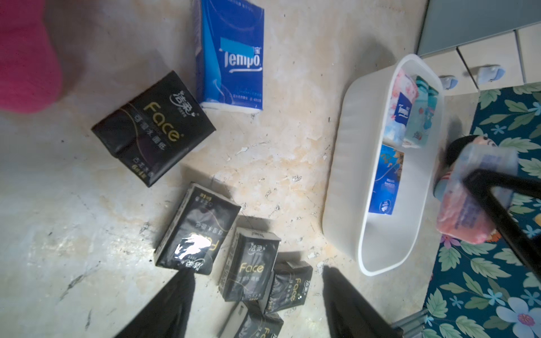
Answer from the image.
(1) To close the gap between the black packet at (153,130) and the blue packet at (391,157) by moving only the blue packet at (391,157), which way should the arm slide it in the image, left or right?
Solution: left
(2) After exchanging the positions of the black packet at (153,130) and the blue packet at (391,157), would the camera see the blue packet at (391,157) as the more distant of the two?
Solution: no
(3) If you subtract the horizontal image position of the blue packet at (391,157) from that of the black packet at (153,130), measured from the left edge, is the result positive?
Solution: no
